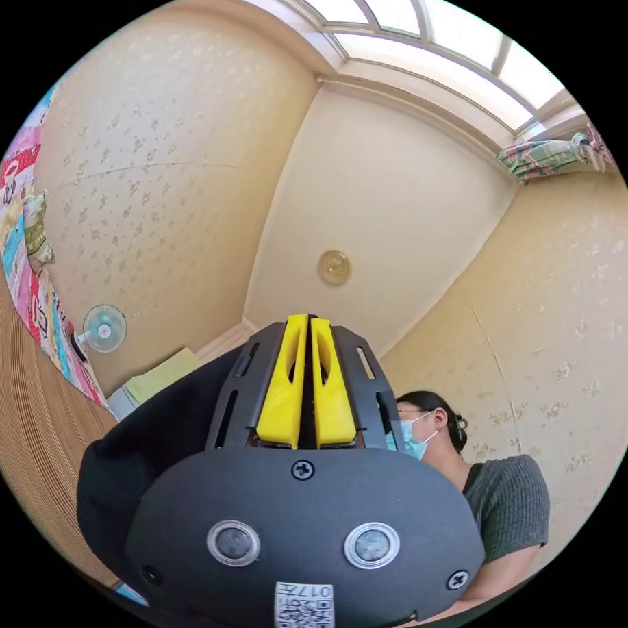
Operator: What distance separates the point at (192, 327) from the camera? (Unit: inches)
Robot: Approximately 85.9in.
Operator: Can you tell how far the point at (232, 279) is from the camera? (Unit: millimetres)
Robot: I'd estimate 2396mm.
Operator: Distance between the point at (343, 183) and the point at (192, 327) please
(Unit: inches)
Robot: Approximately 94.6in.
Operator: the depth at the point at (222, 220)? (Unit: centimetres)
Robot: The camera is 166.3cm from the point at (222, 220).
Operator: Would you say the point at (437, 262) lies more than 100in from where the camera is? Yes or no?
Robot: no
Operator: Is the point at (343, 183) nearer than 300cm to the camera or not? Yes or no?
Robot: yes
